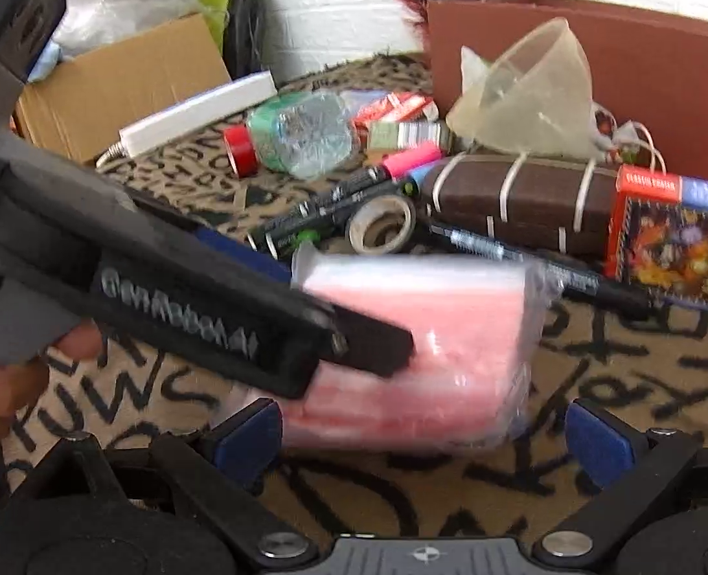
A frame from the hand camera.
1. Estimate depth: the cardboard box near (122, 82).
About 60.1 cm.
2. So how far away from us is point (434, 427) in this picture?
About 14.6 cm.
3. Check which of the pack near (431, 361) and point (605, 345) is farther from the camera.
Point (605, 345).
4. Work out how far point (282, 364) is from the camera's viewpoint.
About 9.3 cm.
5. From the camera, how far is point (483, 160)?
About 25.7 cm.
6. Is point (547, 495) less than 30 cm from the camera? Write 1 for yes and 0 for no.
1
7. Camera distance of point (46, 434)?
About 19.7 cm.
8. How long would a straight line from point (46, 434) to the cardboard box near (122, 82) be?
About 57.4 cm.
